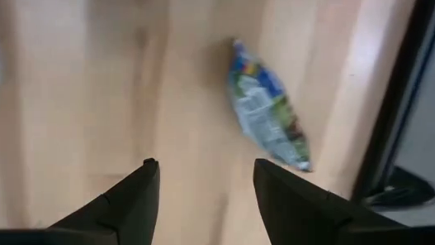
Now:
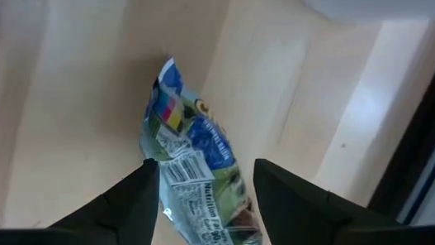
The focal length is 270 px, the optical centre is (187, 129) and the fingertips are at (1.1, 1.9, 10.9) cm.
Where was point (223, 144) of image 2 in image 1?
[279, 82]
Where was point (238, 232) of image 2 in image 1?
[292, 135]
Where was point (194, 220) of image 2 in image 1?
[263, 134]
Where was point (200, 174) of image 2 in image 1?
[264, 103]
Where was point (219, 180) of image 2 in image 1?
[276, 104]
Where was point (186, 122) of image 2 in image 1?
[257, 72]
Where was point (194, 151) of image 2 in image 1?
[261, 88]
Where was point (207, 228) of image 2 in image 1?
[272, 137]
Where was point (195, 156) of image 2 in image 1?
[260, 92]
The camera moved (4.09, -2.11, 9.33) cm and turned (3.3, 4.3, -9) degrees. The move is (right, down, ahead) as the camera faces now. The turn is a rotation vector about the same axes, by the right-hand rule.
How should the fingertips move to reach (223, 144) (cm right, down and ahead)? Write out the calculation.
Same point in image 1: (279, 82)
Lens distortion: small
Without the rotation = (279, 82) rotated by (-3.3, -4.3, 9) degrees = (261, 112)
Parallax in x = 261 - 223 = 38 px
Pixels from centre = 261 - 187 = 74 px
Depth = (focal length · move right - pixels from centre · move ahead) / parallax = (270 · 4.09 - 74 · 9.33) / 38 = (1104.3 - 690.42) / 38 = 413.88 / 38 = 10.9 cm
Right of the camera = (x - centre x) · depth / focal length = (223 - 187) · 10.9 / 270 = 1.5 cm
Down from the camera = (y - centre y) · depth / focal length = (144 - 129) · 10.9 / 270 = 0.6 cm
From the fingertips = (right, down, depth) - fingertips = (1.5, 0.6, 10.9) - (1.1, 1.9, 10.9) = (0.4, -1.3, 0.0) cm
Is that point where the fingertips would close? maybe
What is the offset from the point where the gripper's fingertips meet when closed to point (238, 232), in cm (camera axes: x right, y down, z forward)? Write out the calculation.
Same point in image 1: (292, 135)
Lens distortion: small
Without the rotation = (292, 135) rotated by (-3.3, -4.3, 9) degrees = (266, 165)
Parallax in y = 165 - 232 = -67 px
Pixels from centre = 165 - 129 = 36 px
Depth = (focal length · move down - pixels from centre · move ahead) / parallax = (270 · (-2.11) - 36 · 9.33) / (-67) = (-569.7 - 335.88) / (-67) = -905.58 / (-67) = 13.5 cm
Right of the camera = (x - centre x) · depth / focal length = (238 - 187) · 13.5 / 270 = 2.5 cm
Down from the camera = (y - centre y) · depth / focal length = (232 - 129) · 13.5 / 270 = 5.2 cm
From the fingertips = (right, down, depth) - fingertips = (2.5, 5.2, 13.5) - (1.1, 1.9, 10.9) = (1.4, 3.3, 2.6) cm
Is that point where the fingertips would close? no
